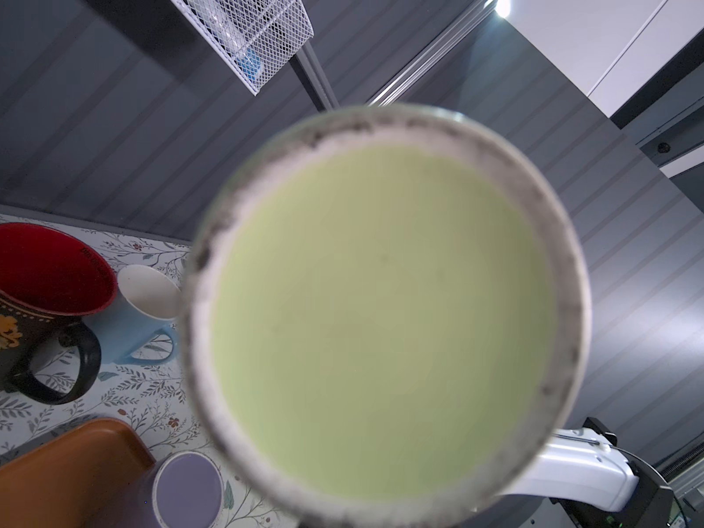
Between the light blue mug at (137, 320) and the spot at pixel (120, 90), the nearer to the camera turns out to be the light blue mug at (137, 320).
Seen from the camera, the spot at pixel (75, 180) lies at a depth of 49 centimetres.
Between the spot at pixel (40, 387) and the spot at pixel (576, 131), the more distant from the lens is the spot at pixel (576, 131).
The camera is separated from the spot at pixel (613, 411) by 60 centimetres.
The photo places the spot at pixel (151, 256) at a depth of 60 centimetres.
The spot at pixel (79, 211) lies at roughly 54 centimetres from the camera.
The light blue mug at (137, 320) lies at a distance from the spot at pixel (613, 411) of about 88 centimetres.
